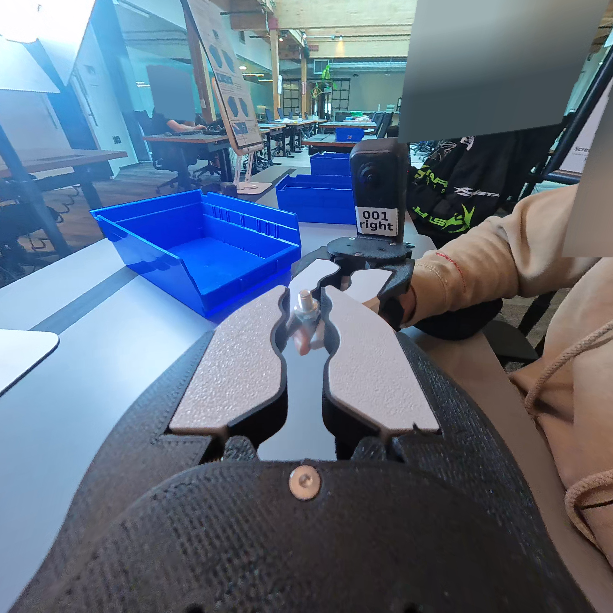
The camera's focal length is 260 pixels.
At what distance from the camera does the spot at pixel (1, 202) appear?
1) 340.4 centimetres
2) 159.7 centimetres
2
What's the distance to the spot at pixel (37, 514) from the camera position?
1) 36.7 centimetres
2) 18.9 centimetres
2
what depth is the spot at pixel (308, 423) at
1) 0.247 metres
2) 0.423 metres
1
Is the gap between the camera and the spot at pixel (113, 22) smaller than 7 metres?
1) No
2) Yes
2
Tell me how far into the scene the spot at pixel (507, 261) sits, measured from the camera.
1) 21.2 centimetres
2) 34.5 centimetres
2
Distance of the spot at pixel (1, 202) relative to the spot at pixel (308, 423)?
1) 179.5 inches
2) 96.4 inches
2
